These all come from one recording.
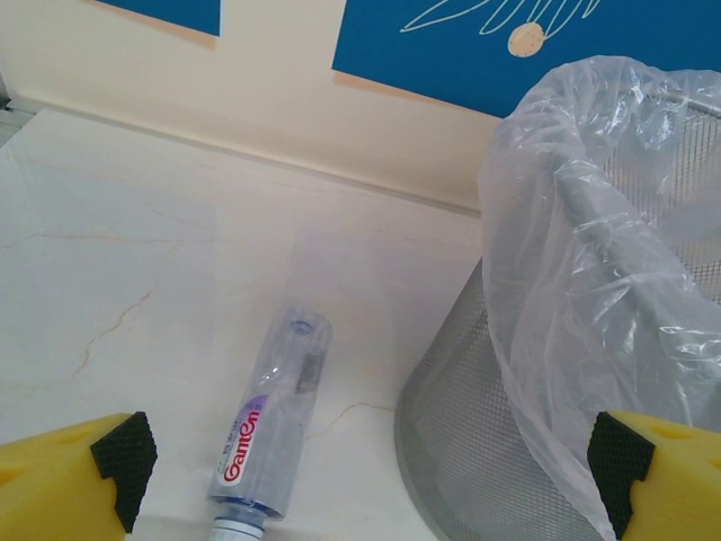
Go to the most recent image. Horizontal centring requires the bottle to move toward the right.
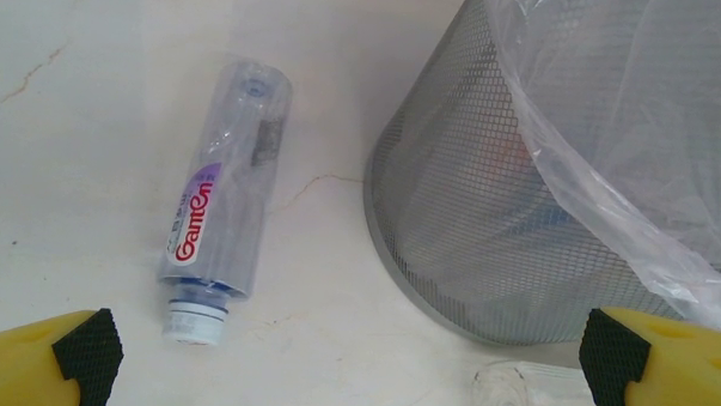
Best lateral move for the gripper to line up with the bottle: left.
